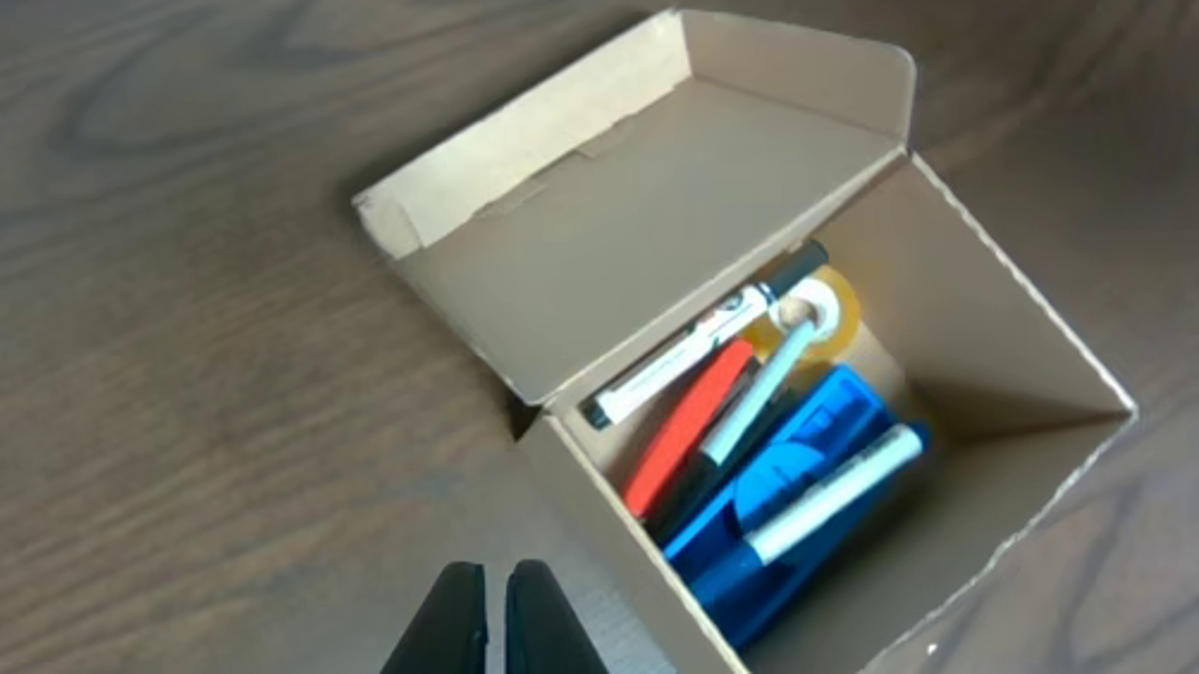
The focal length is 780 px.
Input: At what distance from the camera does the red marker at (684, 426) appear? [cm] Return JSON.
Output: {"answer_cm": 35.7}
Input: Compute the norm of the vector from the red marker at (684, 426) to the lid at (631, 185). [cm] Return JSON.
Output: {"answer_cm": 11.4}
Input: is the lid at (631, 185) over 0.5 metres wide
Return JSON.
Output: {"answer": false}
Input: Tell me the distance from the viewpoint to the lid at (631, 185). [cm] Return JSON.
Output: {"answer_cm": 35.9}
